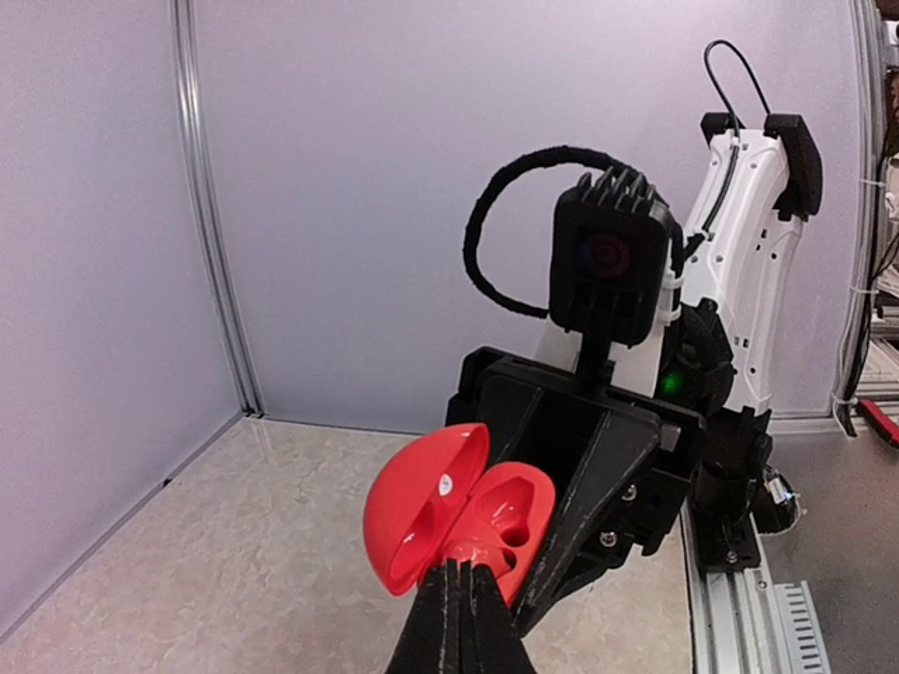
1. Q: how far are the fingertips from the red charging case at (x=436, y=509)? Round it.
around 2 cm
